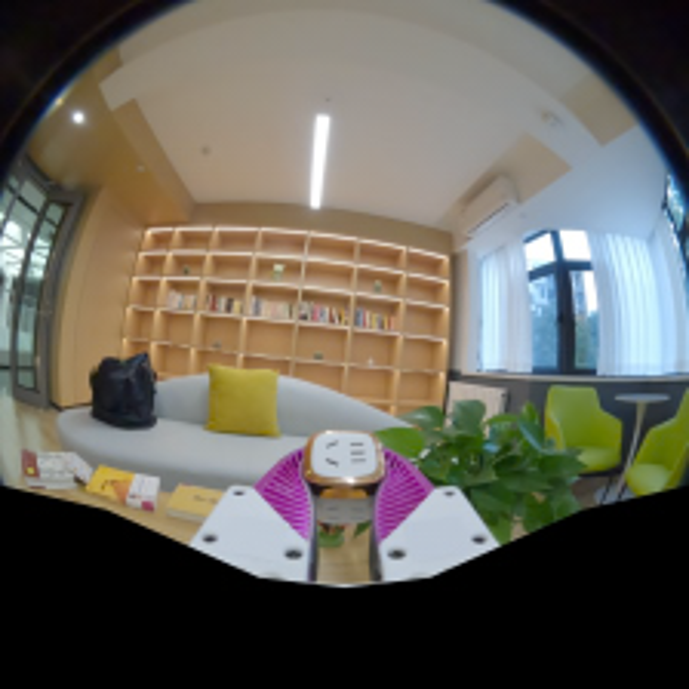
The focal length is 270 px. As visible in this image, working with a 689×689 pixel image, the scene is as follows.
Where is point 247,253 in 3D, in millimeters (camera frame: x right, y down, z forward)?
(-1040, -960, 2641)

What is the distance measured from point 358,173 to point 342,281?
1.235 meters

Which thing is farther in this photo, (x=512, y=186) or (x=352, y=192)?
(x=352, y=192)

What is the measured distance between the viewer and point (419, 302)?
118.67 inches

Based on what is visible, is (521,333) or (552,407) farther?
(521,333)

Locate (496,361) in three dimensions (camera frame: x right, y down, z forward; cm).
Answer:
(166.3, 19.6, 261.5)

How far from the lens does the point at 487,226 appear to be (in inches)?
85.45

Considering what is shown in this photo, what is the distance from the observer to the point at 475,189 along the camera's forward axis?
2088mm

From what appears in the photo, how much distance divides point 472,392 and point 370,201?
224.9 centimetres

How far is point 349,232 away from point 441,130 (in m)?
1.622

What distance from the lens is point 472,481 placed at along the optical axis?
30.6 cm

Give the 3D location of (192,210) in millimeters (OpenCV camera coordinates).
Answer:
(-1817, -1581, 2529)

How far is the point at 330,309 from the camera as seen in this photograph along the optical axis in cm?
295.1

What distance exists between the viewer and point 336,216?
285.1 cm

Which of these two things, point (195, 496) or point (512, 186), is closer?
point (195, 496)

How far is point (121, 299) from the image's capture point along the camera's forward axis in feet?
7.267

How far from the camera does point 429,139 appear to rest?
1.561 meters

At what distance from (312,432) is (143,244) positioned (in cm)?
300.1

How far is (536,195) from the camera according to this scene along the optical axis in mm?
1450

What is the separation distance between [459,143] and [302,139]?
127.0cm

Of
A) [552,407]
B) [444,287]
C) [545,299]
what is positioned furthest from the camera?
[444,287]

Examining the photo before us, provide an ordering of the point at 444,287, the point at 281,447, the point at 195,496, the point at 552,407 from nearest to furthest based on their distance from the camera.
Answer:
the point at 195,496, the point at 281,447, the point at 552,407, the point at 444,287

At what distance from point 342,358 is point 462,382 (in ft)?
4.370
